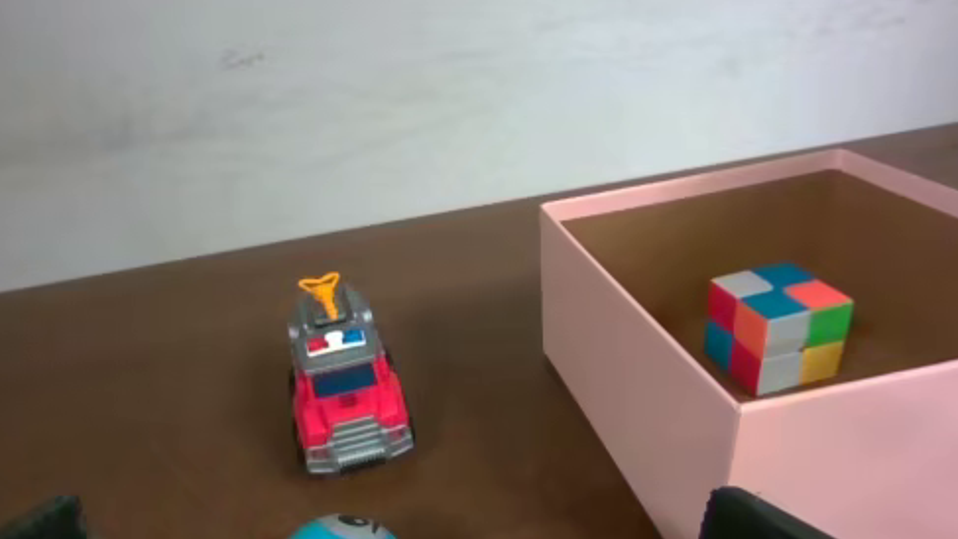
(1) how wide would u say the toy truck at column 355, row 433 is
(in cm) No need to be exact. Spell it out.
Solution: Six centimetres.
(2) I want to know how far the cube at column 779, row 315 is from the toy truck at column 355, row 433. (in cm) No need to be exact. Spell it out.
Solution: Twenty-three centimetres.
(3) Figure out the length of the toy truck at column 355, row 433. (in cm) No need to be exact. Spell it out.
Solution: Eleven centimetres.
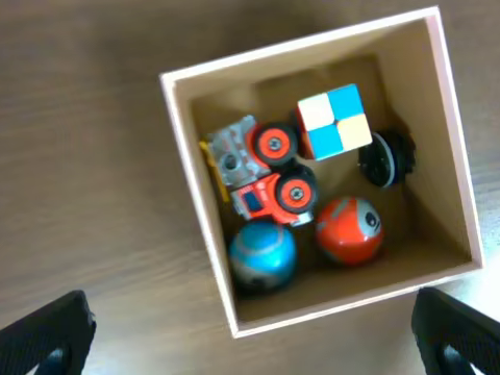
(4) how wide would u say the orange ball at column 349, row 227 is
(in cm) No need to be exact. Spell it out.
Solution: Five centimetres.
(5) I want to know how far the coloured cube at column 353, row 126 is from the orange ball at column 349, row 227. (in cm) No need to be exact. Spell it out.
Solution: Eight centimetres.
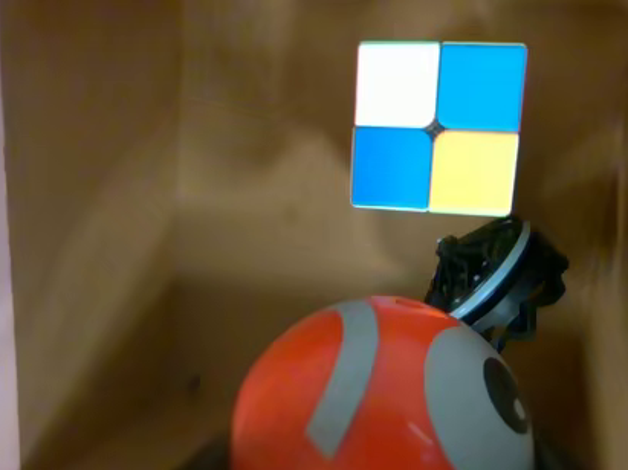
(6) how wide would u say the colourful puzzle cube at column 440, row 90 is
(in cm) No need to be exact. Spell it out.
Solution: Five centimetres.
(7) I want to know how far the colourful puzzle cube at column 440, row 90 is from the orange ball at column 382, row 447. (in cm) No need to be exact. Spell it out.
Solution: Twelve centimetres.
